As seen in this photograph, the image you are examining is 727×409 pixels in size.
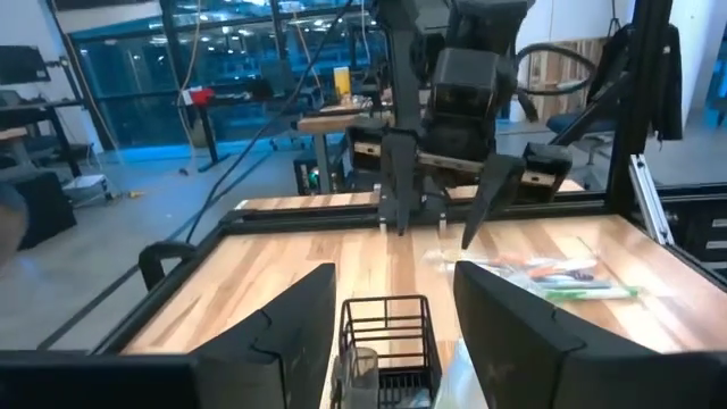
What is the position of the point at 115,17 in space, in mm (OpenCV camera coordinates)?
(-2890, -2198, 4196)

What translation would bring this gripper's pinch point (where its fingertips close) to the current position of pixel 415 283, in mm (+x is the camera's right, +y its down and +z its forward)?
(59, 86, 402)

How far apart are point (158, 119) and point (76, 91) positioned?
0.844 metres

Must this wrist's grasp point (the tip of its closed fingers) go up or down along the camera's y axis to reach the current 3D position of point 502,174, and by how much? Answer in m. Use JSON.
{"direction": "up", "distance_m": 0.045}

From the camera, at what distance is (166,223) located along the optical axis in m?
3.130

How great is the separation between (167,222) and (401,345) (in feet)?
10.684

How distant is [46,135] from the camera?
145.72 inches

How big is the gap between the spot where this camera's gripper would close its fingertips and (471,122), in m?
0.229

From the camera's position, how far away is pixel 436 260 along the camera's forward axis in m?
0.562

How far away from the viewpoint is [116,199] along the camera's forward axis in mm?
3813

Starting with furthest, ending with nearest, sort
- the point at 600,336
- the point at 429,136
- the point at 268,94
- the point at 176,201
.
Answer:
the point at 268,94
the point at 176,201
the point at 429,136
the point at 600,336

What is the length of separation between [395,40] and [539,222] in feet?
1.287

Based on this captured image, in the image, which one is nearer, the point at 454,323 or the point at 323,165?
the point at 454,323

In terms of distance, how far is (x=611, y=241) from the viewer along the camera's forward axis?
561mm

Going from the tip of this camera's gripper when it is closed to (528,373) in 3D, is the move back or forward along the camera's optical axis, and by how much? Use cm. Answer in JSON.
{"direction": "back", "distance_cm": 4.2}

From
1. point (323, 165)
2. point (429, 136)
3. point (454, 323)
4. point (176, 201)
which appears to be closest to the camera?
point (429, 136)

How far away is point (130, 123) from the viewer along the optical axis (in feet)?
15.117

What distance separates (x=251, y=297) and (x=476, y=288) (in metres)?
0.485

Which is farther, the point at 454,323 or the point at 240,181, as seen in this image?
the point at 240,181

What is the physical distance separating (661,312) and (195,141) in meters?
5.011

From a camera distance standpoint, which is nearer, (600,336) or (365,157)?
(600,336)

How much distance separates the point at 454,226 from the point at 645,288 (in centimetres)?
28.7

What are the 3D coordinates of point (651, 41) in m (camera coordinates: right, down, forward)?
(0.414, -0.242, 0.527)

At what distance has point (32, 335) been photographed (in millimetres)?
1890

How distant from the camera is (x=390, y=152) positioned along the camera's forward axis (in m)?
0.305

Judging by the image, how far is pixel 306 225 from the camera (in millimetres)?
707

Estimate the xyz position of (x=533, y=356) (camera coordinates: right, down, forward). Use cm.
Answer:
(3.0, 2.7, 6.6)
